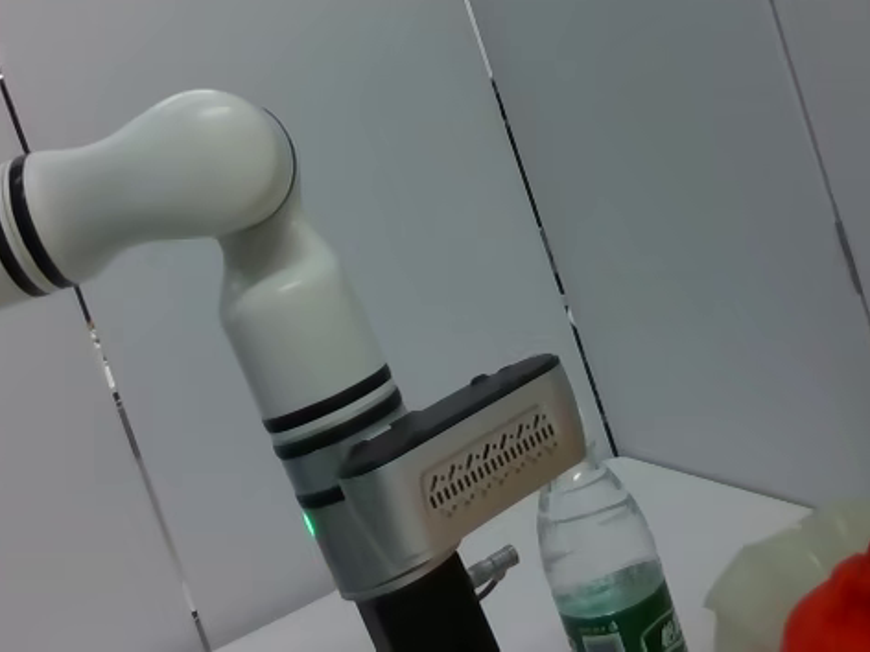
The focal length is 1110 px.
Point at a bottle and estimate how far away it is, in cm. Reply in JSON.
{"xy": [598, 579], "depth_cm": 57.6}
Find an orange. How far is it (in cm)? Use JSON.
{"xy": [861, 606], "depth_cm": 54.4}
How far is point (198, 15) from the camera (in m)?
0.95
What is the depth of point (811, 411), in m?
0.78
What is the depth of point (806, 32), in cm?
66.3
